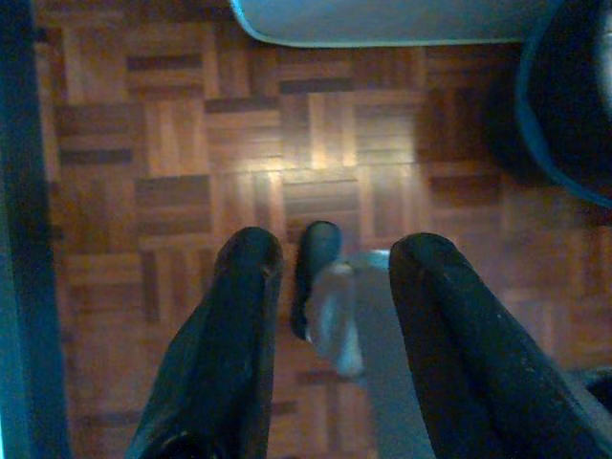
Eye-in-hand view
1. Looking at this photo, what's the depth of pixel (127, 185), in cm?
About 62.8cm.
2. What's the z-distance of pixel (101, 324) from the camera, in cm?
About 63.0cm.
3. pixel (307, 127) or pixel (510, 340) nearer to camera
Pixel (510, 340).
4. From where this photo was taken, how far away is pixel (453, 290), in cm?
About 7.3cm.
5. please estimate depth for pixel (287, 45)
Answer in cm.
About 62.5cm.
6. Give the depth of pixel (155, 301) relative to the camera. Answer in cm.
About 63.1cm.
7. Give me the direct distance from pixel (453, 290) to pixel (510, 340). Answer in cm.
About 1.4cm.
